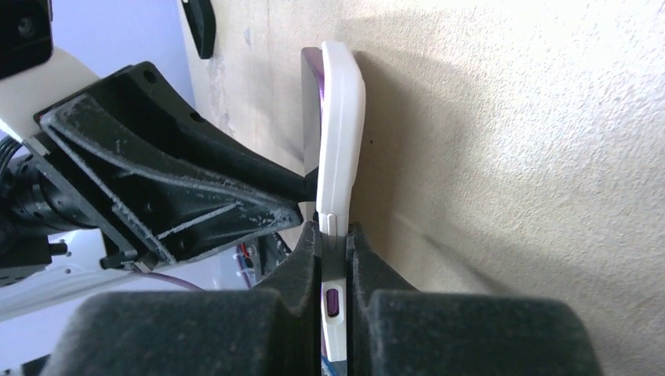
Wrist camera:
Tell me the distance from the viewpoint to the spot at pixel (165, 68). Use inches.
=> 22.7 inches.
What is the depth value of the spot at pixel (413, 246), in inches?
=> 6.2 inches.
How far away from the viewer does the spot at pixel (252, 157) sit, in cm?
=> 19.6 centimetres.
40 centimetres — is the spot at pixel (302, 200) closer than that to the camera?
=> Yes.
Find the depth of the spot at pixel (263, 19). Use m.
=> 0.245 metres.
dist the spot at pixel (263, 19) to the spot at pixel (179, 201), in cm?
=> 14.8 centimetres.
